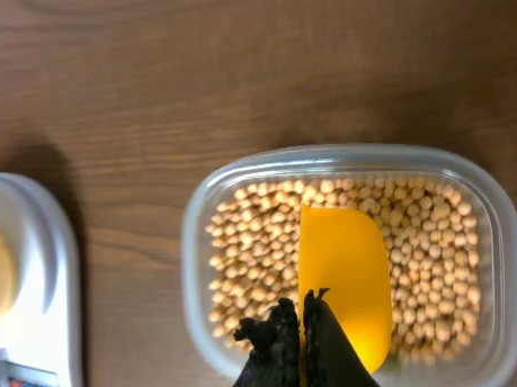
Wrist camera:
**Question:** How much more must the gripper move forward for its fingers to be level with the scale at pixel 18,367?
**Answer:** around 152 millimeters

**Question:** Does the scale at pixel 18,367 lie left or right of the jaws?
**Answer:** left

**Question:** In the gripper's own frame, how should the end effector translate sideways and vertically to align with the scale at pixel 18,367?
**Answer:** left: 236 millimeters, then down: 191 millimeters

